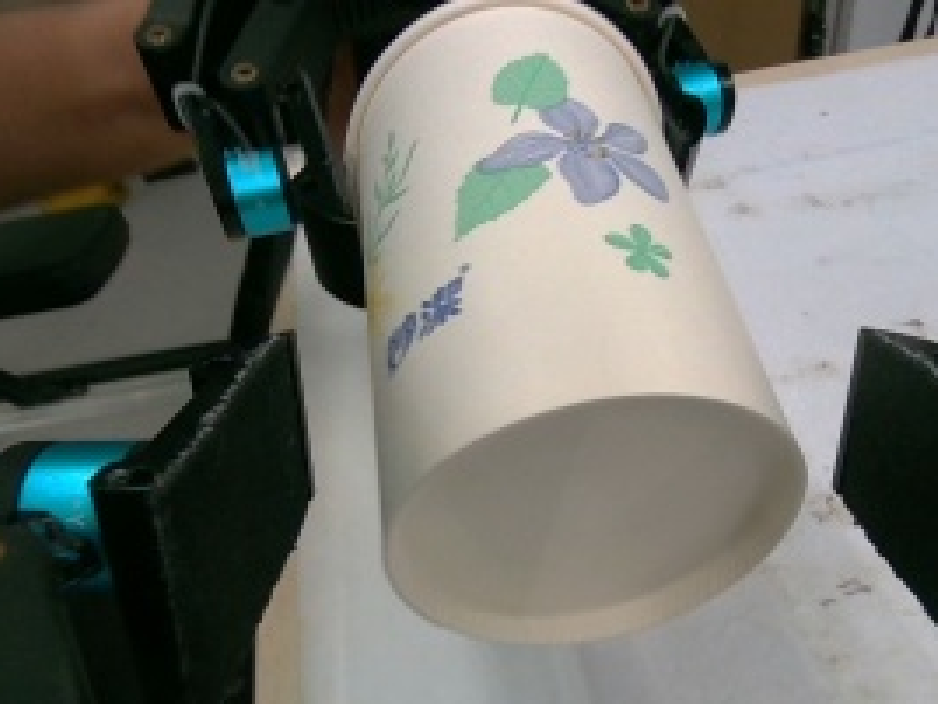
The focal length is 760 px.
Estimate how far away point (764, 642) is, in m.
0.212
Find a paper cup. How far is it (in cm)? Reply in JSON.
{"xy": [593, 460], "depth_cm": 8.4}
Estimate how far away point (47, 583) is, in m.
0.062
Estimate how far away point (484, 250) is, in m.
0.091
